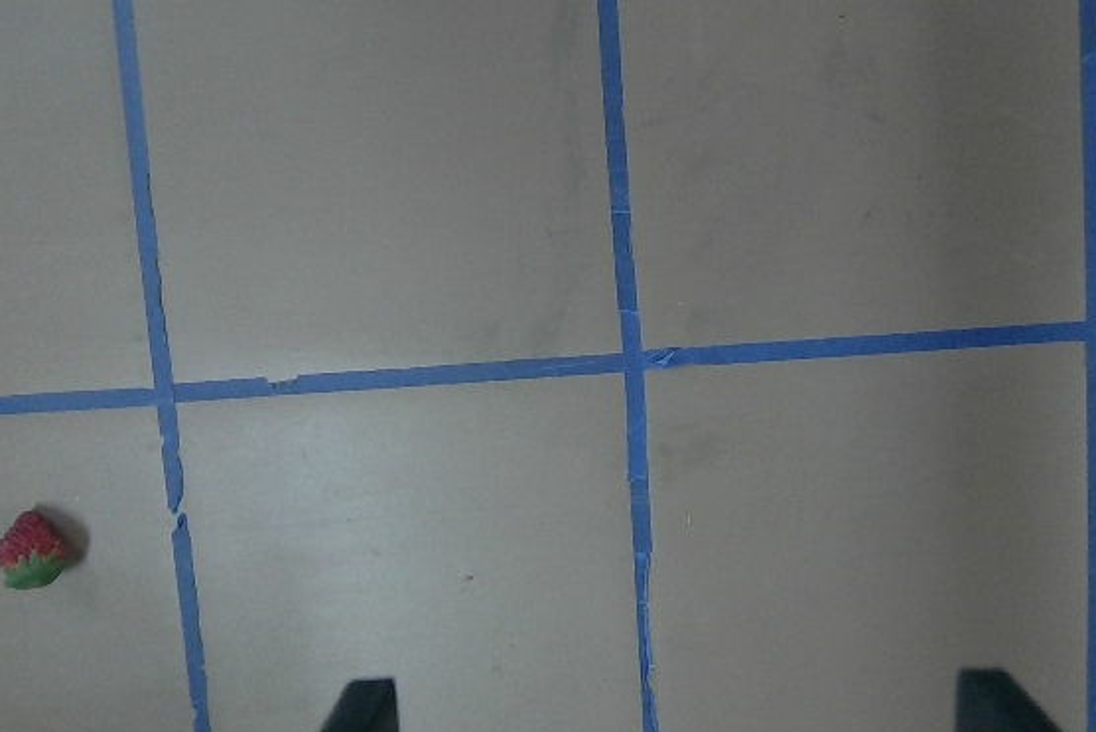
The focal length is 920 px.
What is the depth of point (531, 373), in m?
0.47
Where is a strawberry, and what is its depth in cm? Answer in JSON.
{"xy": [32, 555], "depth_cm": 45.9}
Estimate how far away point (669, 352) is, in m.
0.47
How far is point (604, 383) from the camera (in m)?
0.47
